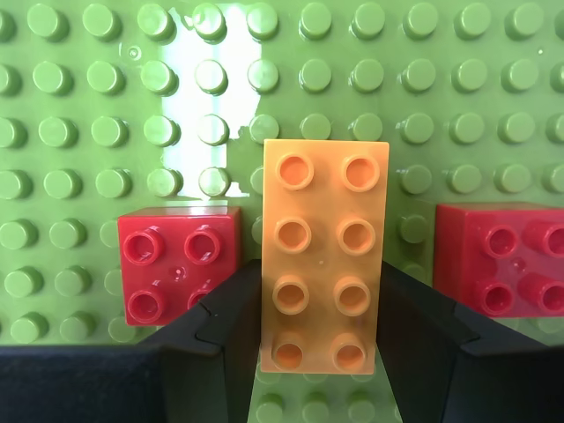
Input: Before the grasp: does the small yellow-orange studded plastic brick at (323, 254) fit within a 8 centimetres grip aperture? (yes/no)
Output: yes
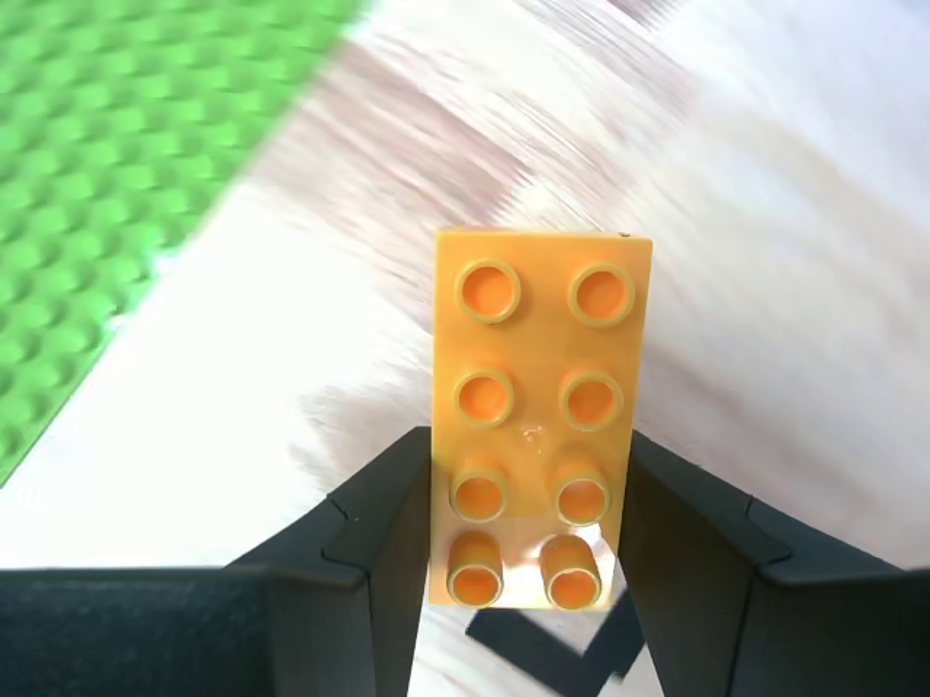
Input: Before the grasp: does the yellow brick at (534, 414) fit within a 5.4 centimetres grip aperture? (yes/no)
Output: yes
